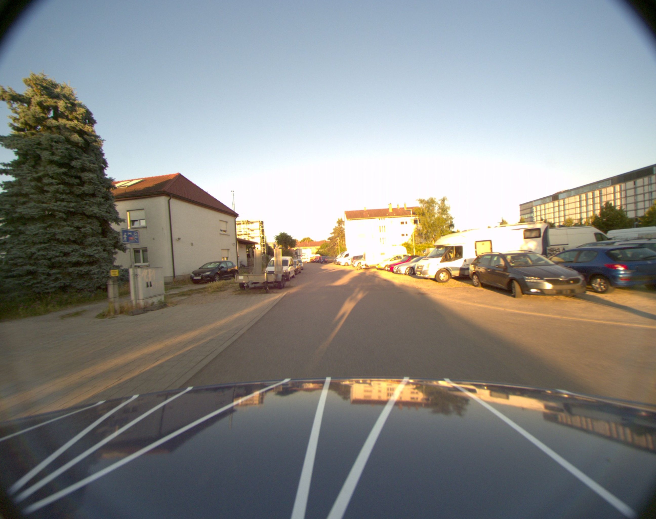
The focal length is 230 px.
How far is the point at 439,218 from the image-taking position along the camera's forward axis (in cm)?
3945

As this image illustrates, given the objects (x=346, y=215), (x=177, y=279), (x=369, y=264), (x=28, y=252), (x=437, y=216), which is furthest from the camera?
(x=346, y=215)

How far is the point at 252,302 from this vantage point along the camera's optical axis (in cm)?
932

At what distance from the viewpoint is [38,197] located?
9795 millimetres

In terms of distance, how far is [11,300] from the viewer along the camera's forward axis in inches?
361

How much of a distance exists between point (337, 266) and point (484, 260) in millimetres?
28885

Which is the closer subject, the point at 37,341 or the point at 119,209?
the point at 37,341

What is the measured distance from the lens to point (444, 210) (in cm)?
4357

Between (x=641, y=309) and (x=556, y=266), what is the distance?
206cm

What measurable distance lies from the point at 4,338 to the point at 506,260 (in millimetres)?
15292

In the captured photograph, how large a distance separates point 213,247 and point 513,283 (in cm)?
2015

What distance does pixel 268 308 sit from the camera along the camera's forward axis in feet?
26.2

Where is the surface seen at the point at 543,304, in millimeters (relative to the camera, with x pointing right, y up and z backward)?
(6367, -1252, -6850)

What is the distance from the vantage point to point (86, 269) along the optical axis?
10606 millimetres

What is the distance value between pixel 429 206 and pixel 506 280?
41009mm

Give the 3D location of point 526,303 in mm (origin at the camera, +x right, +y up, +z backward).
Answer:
(5965, -1259, -6977)

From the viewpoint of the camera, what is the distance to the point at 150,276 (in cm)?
825

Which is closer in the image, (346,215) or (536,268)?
(536,268)

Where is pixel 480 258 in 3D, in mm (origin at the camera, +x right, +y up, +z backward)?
(6346, 167, -9670)

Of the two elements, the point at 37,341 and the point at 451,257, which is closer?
the point at 37,341

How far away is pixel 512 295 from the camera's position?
323 inches

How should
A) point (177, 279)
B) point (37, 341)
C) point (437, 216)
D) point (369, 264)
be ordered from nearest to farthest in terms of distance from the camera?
point (37, 341) < point (177, 279) < point (369, 264) < point (437, 216)

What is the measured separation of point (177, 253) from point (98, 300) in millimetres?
5833
